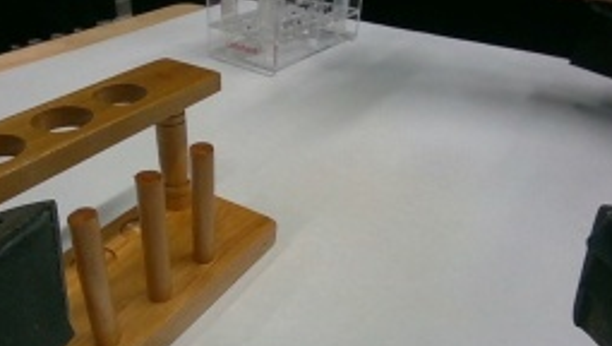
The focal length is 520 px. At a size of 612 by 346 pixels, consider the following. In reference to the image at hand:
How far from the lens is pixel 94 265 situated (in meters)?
0.16

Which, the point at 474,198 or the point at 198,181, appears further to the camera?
the point at 474,198

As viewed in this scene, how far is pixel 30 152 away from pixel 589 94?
0.47 meters

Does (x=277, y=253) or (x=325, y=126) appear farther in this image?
(x=325, y=126)

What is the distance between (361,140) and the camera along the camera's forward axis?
0.38 meters

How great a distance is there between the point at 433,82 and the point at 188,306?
13.60 inches

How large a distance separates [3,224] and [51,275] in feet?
0.04

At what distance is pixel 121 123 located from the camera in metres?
0.19

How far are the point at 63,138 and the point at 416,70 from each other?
39.3 centimetres

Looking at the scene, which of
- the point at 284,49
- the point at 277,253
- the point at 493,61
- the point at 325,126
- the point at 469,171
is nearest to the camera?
the point at 277,253

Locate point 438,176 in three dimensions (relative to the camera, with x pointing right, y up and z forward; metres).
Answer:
(0.084, -0.003, 0.341)

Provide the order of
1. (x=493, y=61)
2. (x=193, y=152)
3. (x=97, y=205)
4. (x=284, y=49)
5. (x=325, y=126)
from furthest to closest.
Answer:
1. (x=493, y=61)
2. (x=284, y=49)
3. (x=325, y=126)
4. (x=97, y=205)
5. (x=193, y=152)

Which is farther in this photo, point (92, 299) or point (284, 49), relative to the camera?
point (284, 49)

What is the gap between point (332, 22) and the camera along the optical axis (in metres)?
0.56

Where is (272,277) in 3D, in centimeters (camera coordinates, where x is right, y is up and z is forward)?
(-1.6, -5.0, 24.8)

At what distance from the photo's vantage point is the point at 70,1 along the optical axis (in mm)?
2416

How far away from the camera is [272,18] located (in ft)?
1.53

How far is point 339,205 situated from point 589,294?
21.9 cm

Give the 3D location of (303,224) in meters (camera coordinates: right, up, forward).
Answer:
(-0.002, -0.029, 0.287)

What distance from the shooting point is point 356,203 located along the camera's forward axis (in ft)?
1.01

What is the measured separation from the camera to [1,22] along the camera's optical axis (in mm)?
2158

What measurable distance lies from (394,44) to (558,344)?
410 millimetres

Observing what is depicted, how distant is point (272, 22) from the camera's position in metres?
0.47
